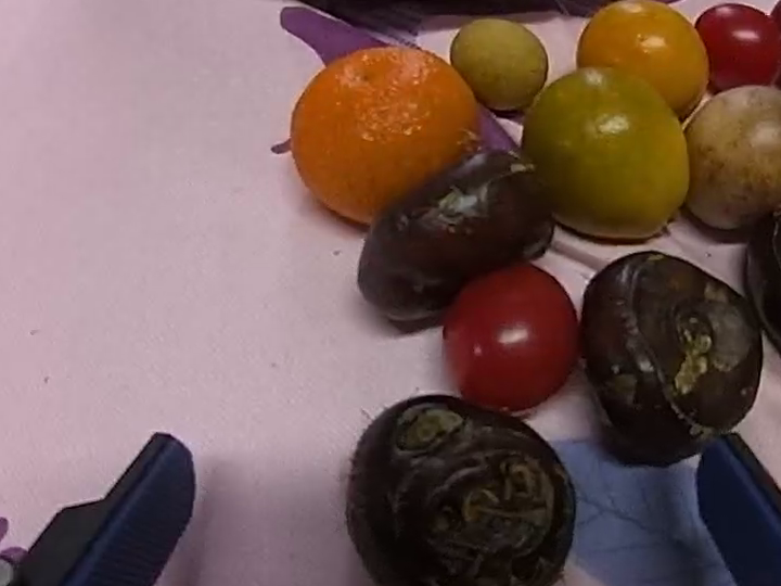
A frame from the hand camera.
Q: In a Cartesian frame with y pointing up over the image, would subtracting the y of the dark ridged fruit at (458,496) from the y of the red tomato at (512,320) give a negative or positive number?
A: positive
Q: Which has less clearance from the photo's bottom edge, the dark ridged fruit at (458,496) or the red tomato at (512,320)?
A: the dark ridged fruit
